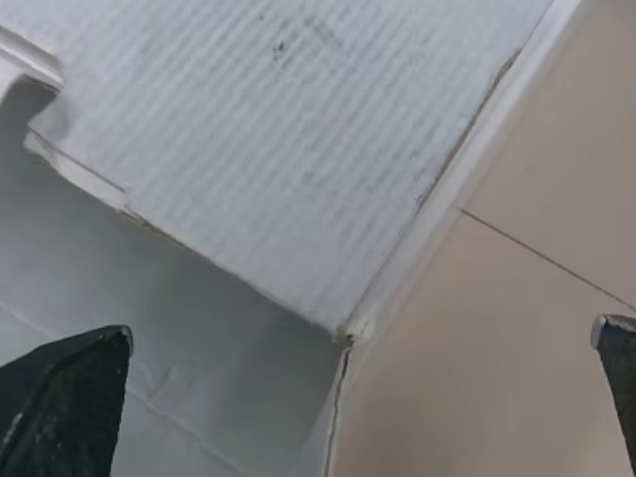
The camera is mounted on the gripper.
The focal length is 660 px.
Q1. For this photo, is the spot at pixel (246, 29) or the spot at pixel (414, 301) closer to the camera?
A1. The spot at pixel (246, 29).

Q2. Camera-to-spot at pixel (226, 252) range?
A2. 3.5 inches.

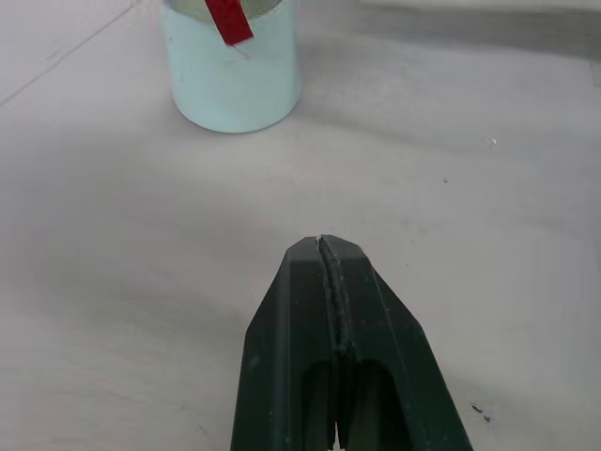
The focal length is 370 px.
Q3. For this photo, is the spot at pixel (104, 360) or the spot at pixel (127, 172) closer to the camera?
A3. The spot at pixel (104, 360).

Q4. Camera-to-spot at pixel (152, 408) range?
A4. 4.9 inches.

